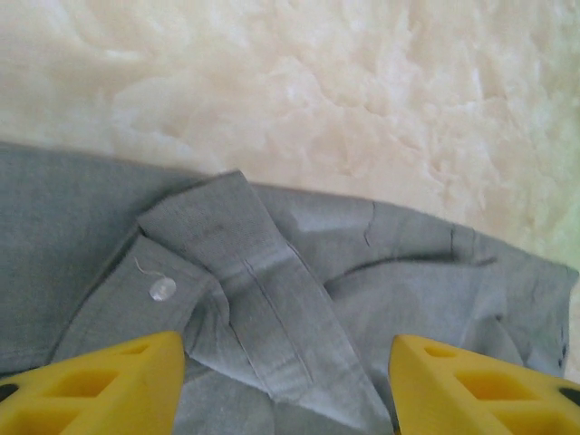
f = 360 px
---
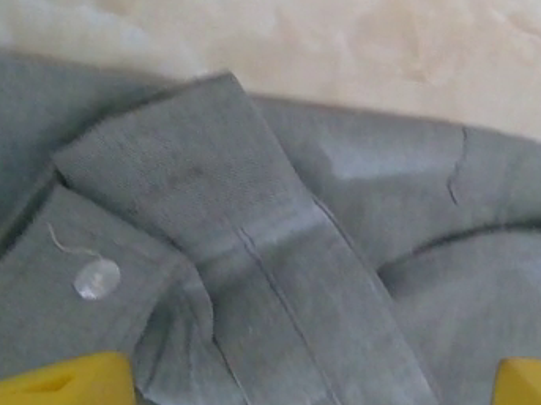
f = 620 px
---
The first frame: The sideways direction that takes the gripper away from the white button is right.
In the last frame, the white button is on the left.
